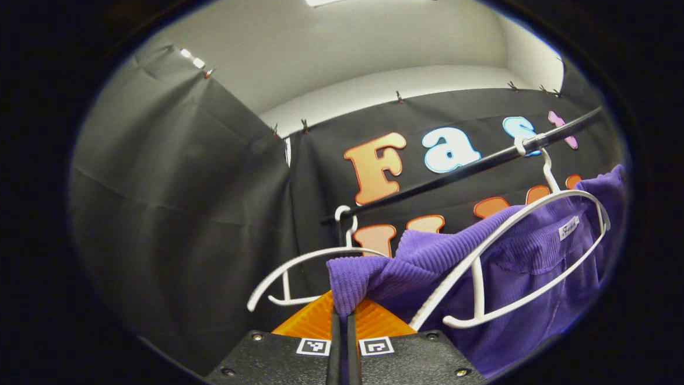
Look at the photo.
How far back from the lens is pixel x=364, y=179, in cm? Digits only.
71.2
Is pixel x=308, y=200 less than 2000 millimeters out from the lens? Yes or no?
yes
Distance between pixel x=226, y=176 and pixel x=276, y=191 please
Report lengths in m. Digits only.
0.253
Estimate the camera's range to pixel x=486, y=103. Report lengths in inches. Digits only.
23.6
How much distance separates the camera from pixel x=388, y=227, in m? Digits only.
0.585
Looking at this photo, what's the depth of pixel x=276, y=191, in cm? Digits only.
77.1
